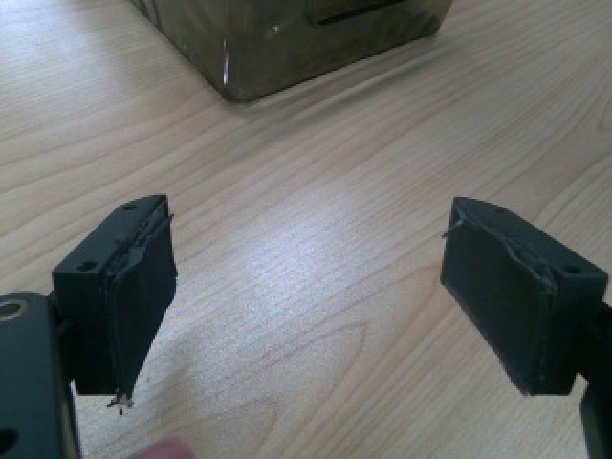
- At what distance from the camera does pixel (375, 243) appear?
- 16.2 centimeters
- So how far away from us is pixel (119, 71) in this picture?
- 18.8 centimeters
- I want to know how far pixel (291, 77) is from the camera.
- 19.6 centimeters
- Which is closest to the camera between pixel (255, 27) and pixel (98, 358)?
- pixel (98, 358)
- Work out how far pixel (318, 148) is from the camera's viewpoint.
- 18.4 centimeters
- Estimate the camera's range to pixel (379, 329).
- 14.3 centimeters
